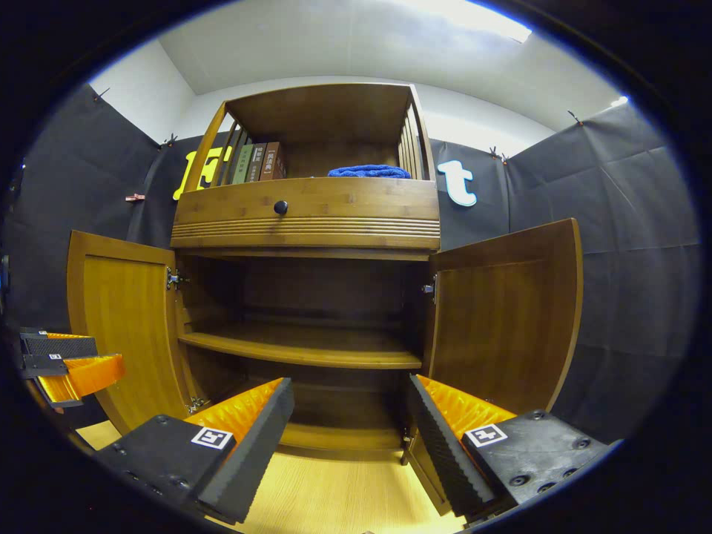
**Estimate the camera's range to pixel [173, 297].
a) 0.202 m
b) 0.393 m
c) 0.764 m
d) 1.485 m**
b) 0.393 m

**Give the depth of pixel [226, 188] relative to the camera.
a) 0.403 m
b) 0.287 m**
a) 0.403 m

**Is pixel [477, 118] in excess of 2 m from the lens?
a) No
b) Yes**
a) No

